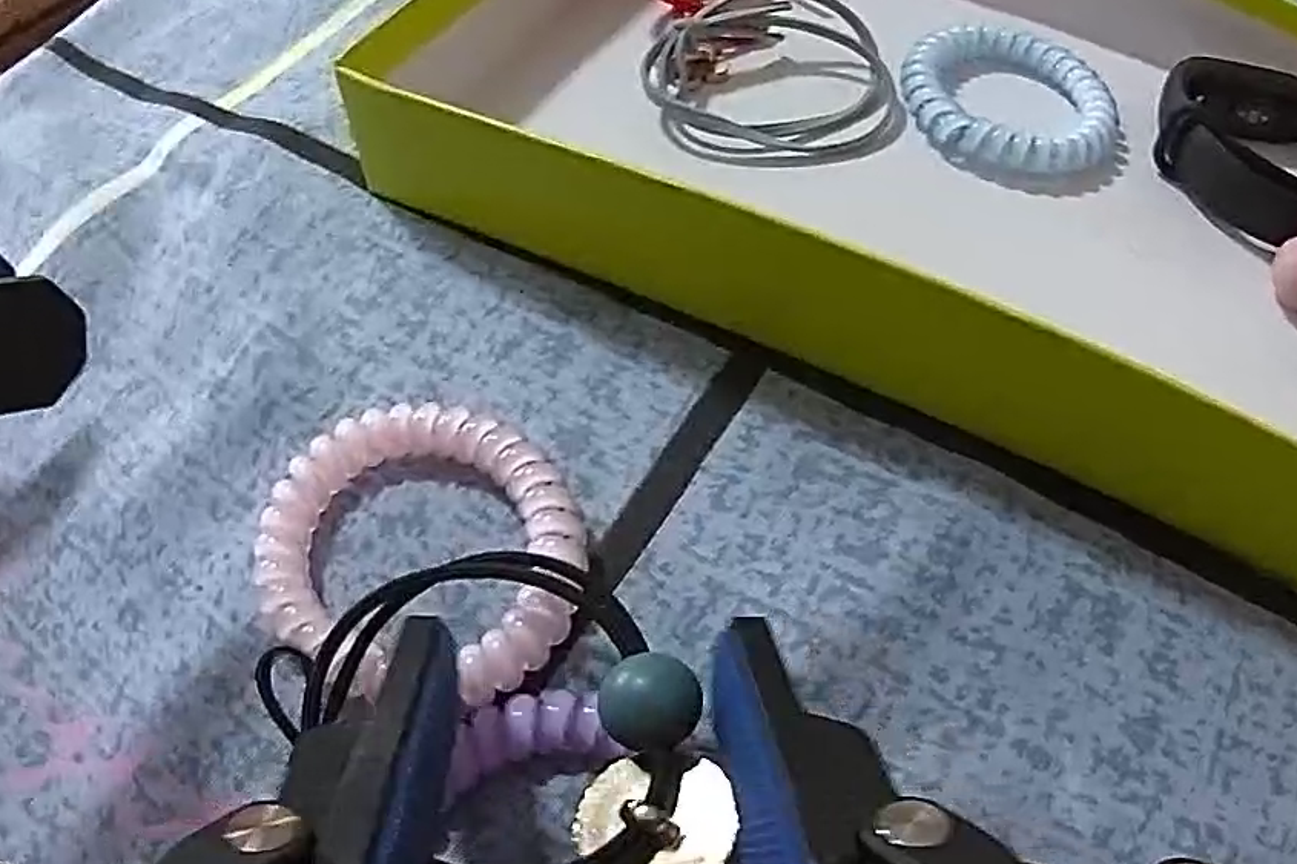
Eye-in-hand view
Prompt: For the lime-green tray at (969, 318), the stationary target, which direction must the teal bead at (650, 702) be moved horizontally in the image?
Response: right

Prompt: In this photo, which way must the teal bead at (650, 702) travel vertically to reach the lime-green tray at (969, 318): up or down?
Response: up

Prompt: Is the teal bead at (650, 702) slimmer than 1 inch?
Response: Yes.

